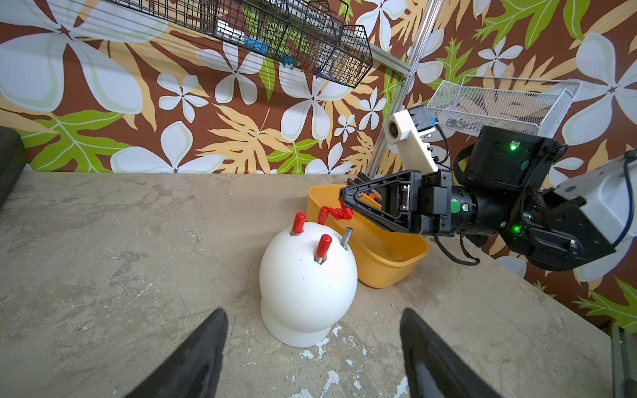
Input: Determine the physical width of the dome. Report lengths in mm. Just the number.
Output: 105
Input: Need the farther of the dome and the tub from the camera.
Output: tub
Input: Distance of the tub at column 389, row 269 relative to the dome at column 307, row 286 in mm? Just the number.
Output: 170
